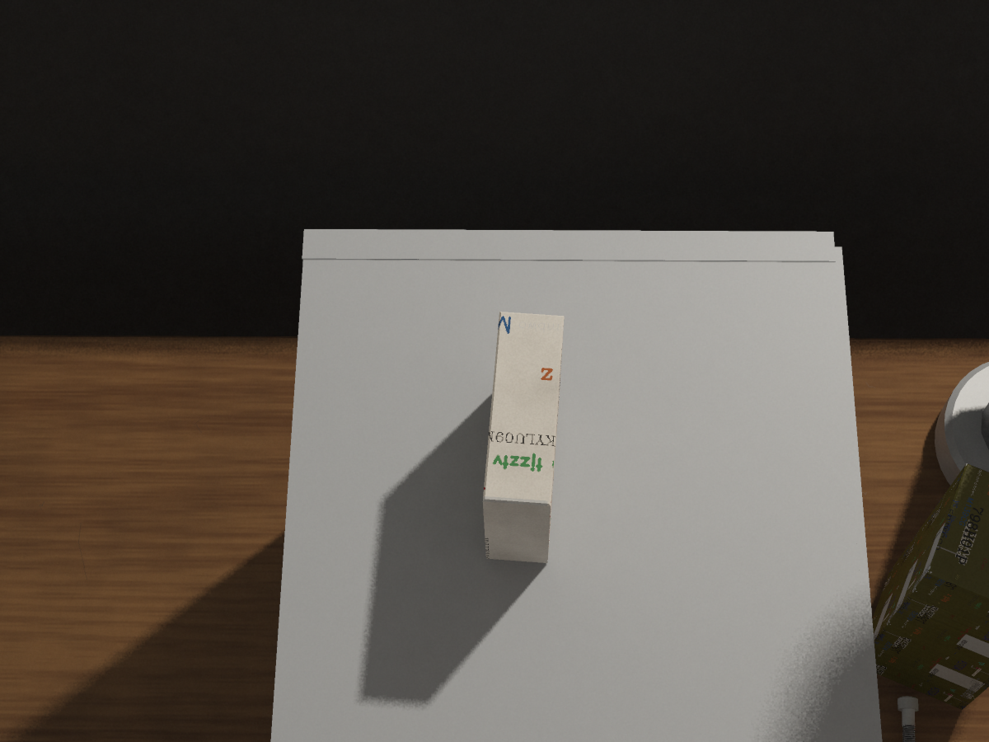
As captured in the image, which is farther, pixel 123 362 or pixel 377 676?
pixel 123 362

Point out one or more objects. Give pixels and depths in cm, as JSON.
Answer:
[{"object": "box", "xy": [522, 437], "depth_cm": 65.7}]

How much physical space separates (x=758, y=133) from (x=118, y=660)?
0.544 meters

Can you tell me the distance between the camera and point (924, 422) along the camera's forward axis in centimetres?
109.8

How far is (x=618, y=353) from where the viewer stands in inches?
29.76

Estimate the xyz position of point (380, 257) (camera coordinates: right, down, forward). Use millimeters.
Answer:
(-54, -54, 777)

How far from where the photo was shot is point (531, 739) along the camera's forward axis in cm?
68.5

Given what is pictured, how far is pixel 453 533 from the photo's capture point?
72.2 centimetres

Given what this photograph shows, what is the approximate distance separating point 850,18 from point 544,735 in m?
0.511

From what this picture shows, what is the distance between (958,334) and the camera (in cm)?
139.4

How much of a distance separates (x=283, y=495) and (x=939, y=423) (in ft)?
1.427

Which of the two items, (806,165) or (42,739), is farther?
(806,165)

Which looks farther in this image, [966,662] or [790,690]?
[966,662]

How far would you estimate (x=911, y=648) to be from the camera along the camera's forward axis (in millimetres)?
961

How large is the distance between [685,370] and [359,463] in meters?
0.154

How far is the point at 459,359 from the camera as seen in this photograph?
75.6 cm

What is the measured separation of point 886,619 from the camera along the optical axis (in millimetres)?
957

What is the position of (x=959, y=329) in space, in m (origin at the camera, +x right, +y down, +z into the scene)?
(0.393, -0.035, 1.385)
